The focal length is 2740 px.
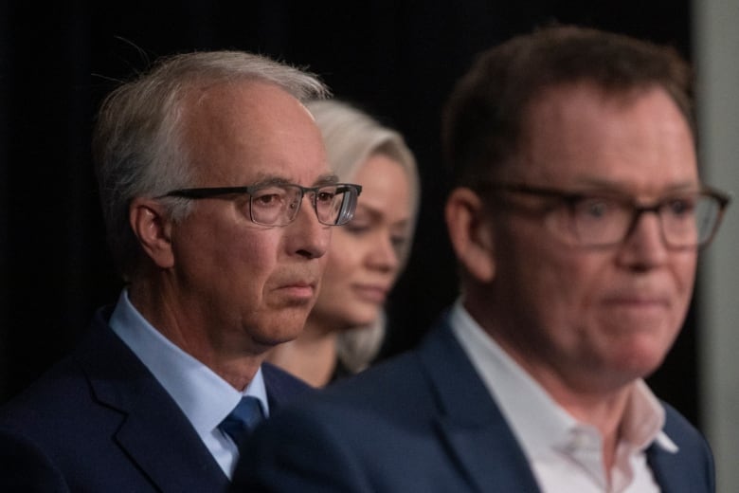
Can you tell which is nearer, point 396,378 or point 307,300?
point 396,378

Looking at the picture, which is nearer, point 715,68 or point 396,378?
point 396,378

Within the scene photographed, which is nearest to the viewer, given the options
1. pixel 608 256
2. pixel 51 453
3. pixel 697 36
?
pixel 608 256

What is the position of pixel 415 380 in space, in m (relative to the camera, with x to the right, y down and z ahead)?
(0.05, 0.15, 3.06)

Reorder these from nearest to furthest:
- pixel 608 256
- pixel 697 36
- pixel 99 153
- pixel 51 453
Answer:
pixel 608 256 → pixel 51 453 → pixel 99 153 → pixel 697 36

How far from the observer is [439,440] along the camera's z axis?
115 inches

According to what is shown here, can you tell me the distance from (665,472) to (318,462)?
23.4 inches

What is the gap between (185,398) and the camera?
432 cm

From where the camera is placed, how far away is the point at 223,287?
4.43m

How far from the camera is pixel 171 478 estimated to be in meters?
4.11

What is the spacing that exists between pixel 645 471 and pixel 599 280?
0.43 metres

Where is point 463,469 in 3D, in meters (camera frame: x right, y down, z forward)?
(0.10, 0.24, 2.88)

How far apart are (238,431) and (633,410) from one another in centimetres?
138

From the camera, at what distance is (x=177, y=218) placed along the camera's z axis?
4547 mm

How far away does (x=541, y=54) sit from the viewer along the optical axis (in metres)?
3.00

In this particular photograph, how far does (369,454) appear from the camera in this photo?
112 inches

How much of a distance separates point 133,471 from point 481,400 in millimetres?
1198

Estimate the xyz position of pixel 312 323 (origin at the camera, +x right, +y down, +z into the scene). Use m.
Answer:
(-0.15, 0.20, 6.96)

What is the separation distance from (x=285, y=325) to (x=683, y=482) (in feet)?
3.98

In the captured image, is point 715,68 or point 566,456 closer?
point 566,456

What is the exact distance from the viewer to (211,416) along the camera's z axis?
171 inches

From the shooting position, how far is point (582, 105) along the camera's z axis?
2.92 m

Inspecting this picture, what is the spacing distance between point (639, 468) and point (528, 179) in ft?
1.51
